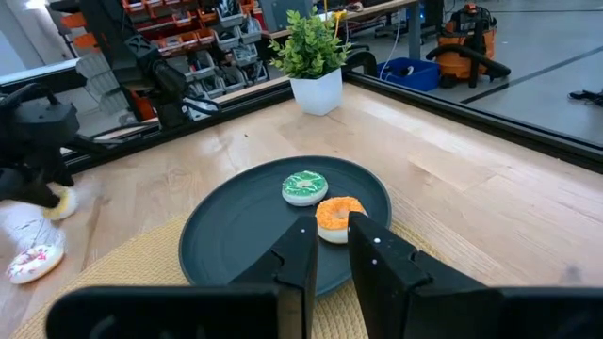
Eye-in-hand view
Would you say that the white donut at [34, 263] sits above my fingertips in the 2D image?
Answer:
no
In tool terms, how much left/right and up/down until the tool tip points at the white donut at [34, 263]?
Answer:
left 0.287 metres and down 0.142 metres
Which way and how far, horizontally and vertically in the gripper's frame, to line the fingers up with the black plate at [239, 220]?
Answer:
left 0.076 metres and down 0.104 metres
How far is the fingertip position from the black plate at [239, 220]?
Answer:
0.224 metres
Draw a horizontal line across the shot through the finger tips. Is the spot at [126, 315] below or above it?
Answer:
below
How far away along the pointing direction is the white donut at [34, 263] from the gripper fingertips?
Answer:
0.161 metres
